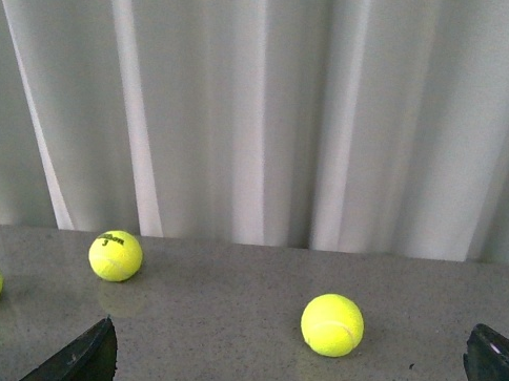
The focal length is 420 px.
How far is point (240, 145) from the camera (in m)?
0.604
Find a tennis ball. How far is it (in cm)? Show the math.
Pixel: (331, 320)
Edge pixels: (301, 325), (363, 325)
Span in pixels = 363 − 301 = 62 px
Actual span ≈ 6.7 cm
Depth = focal length × actual span ÷ span in pixels = 420 × 6.7 ÷ 62 = 45.4 cm
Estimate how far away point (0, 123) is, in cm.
63.6
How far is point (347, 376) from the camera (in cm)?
44.4
